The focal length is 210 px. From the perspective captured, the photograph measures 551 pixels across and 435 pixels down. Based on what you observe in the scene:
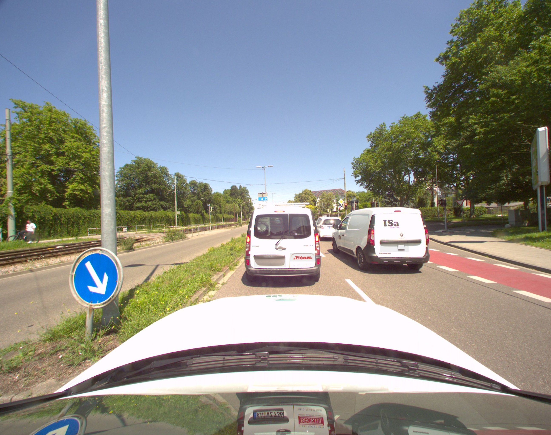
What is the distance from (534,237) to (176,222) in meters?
46.5

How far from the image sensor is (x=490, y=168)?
15.8m

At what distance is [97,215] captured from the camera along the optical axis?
2427cm

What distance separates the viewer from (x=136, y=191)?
1594 inches

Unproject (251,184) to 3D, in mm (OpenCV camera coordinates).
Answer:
(-4026, -4413, 29361)

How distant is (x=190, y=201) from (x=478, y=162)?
5472 cm

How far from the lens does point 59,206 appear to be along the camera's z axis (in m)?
24.4

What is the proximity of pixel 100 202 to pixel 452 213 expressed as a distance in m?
71.1

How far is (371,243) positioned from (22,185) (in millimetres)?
30176

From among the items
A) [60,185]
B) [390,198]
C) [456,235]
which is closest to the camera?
[456,235]

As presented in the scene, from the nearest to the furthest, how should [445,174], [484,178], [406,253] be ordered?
[406,253]
[484,178]
[445,174]

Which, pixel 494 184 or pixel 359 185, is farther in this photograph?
pixel 359 185

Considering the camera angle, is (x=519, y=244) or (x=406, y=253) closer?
(x=406, y=253)

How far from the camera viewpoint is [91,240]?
17923 millimetres

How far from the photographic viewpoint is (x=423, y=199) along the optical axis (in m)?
67.9

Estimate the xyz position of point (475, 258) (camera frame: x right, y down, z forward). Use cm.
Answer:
(685, 144, 719)

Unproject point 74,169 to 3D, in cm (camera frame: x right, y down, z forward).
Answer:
(-2335, -526, 2351)

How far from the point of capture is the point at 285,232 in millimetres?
4458

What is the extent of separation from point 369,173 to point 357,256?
1543 inches

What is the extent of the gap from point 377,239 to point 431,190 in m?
63.5

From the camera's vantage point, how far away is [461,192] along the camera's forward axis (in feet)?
69.4

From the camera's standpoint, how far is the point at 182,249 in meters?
10.7

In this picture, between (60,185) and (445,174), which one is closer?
(60,185)
